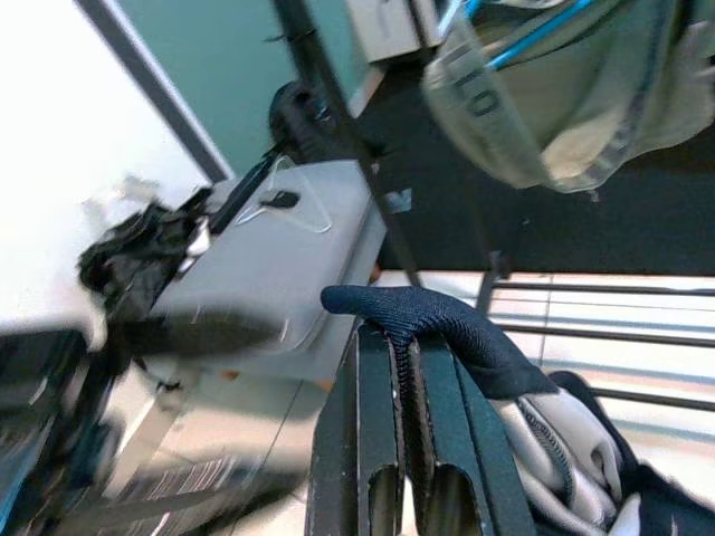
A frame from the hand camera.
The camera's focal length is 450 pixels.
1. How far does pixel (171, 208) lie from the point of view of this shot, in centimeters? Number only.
109.1
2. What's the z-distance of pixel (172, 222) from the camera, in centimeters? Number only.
102.2
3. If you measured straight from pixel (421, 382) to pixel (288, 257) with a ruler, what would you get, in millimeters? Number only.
861
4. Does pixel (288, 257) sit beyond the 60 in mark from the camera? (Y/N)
N
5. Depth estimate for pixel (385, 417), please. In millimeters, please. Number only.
71
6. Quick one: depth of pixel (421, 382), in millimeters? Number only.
78
